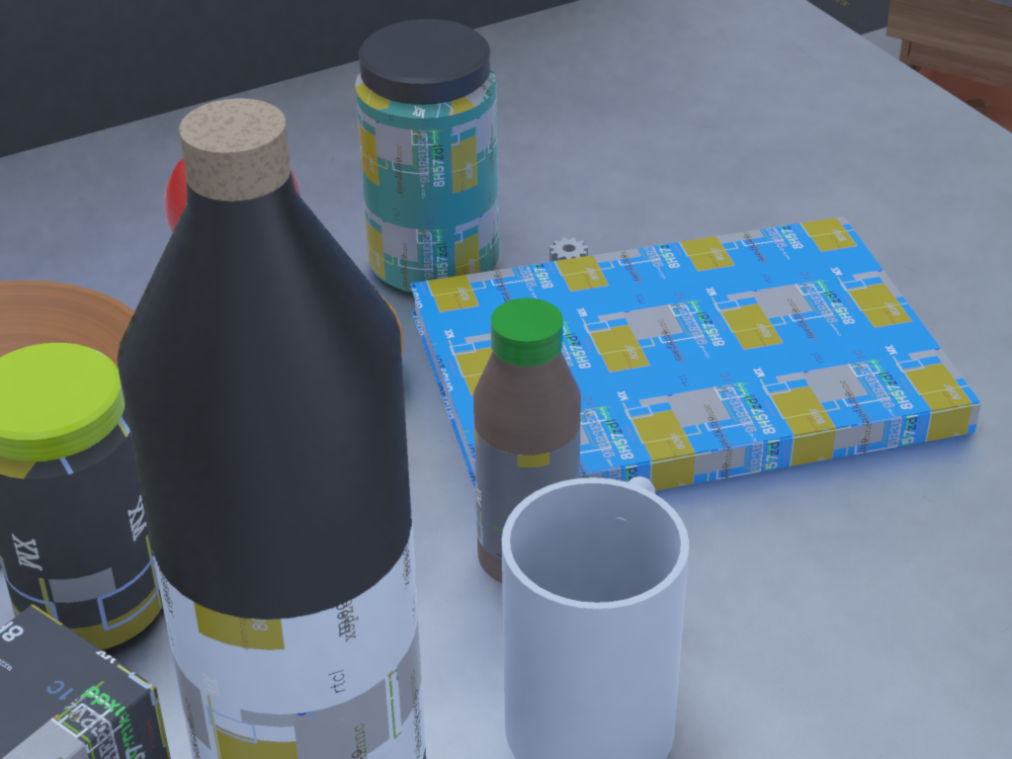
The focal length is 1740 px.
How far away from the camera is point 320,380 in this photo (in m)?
0.511

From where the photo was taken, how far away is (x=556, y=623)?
0.635 m

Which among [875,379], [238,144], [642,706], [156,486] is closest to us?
[238,144]

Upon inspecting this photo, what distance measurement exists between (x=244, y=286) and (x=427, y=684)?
0.288 meters

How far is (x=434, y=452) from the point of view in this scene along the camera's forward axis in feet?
2.801

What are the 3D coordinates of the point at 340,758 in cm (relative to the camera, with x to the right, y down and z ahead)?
(-5.8, 13.2, 60.5)

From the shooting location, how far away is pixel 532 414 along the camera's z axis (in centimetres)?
72.0

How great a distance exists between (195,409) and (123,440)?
202 millimetres

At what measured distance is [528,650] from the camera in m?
0.656

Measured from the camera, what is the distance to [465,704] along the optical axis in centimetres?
72.9

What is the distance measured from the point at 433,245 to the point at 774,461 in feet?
0.724

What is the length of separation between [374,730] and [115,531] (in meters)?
0.168

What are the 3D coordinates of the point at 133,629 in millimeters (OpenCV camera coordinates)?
(-161, 108, 750)

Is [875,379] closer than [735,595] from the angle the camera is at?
No

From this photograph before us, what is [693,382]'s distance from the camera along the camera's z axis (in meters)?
0.863

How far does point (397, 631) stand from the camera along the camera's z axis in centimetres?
59.3

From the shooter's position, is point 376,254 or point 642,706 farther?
point 376,254
